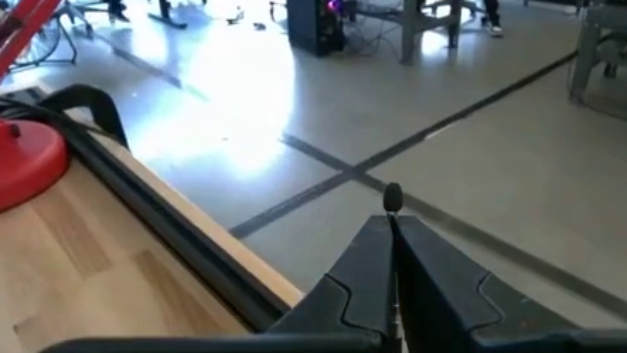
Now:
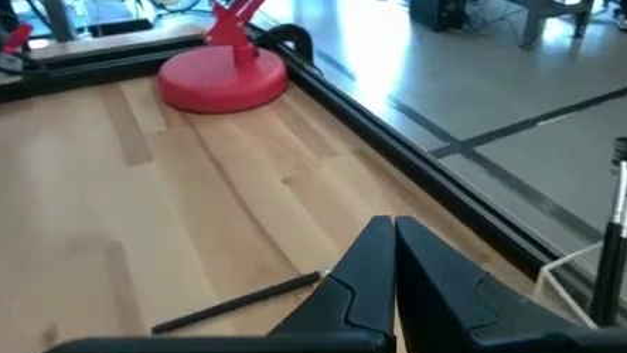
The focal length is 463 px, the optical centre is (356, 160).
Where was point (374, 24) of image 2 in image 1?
[255, 56]
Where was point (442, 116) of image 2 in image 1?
[332, 143]
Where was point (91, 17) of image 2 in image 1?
out of view
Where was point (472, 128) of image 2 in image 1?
[363, 151]
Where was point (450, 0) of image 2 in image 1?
[327, 24]
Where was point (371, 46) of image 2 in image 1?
[253, 78]
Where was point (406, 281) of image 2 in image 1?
on the gripper
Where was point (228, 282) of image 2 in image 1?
out of view
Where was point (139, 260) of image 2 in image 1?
out of view
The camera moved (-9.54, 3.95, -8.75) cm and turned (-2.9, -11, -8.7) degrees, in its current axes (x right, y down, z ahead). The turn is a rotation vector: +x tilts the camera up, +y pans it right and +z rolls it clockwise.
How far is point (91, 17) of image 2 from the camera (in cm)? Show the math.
Match in image 1: out of view, so can't triangulate
Estimated depth ~ 179.5 cm
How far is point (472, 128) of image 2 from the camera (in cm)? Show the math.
Match in image 1: (363, 151)
Lens distortion: small
With the camera's turn undone = (363, 151) rotated by (2.9, 11, 8.7) degrees = (456, 135)
Shift in x = 456 - 472 = -16 px
Pixels from centre = 456 - 356 = 100 px
Depth = (focal length * move right - pixels from centre * move ahead) / shift = (463 * (-9.54) - 100 * (-8.75)) / (-16) = (-4417.02 - (-875)) / (-16) = -3542.02 / (-16) = 221.4 cm
